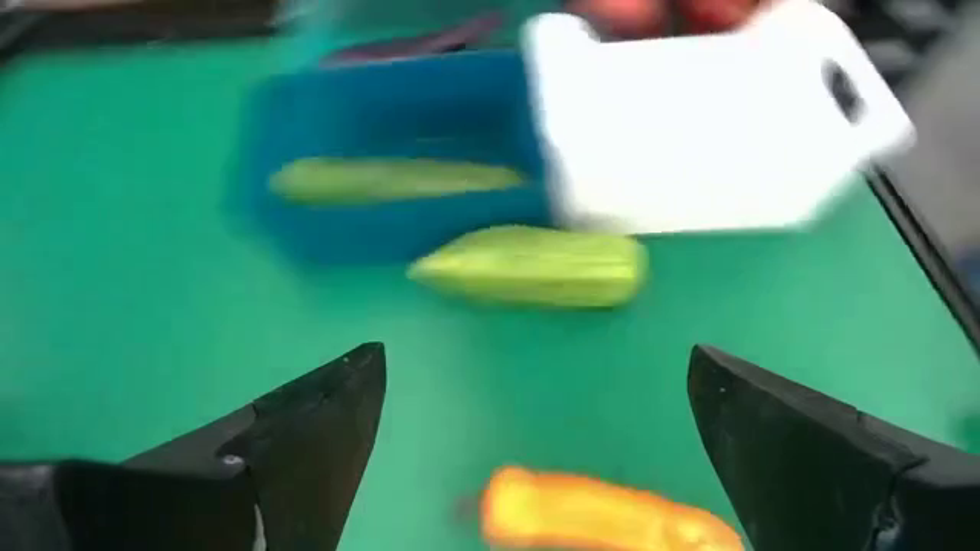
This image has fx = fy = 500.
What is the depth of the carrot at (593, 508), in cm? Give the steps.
Actual span ≈ 10.5 cm
Edge pixels: (479, 506), (709, 512)
Apparent span = √((709 − 479)² + (512 − 506)²) = 230 px
Depth = focal length × actual span ÷ apparent span = 500 × 10.5 ÷ 230 = 22.8 cm
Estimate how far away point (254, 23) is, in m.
0.460
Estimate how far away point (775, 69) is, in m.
0.331
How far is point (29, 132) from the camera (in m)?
0.397
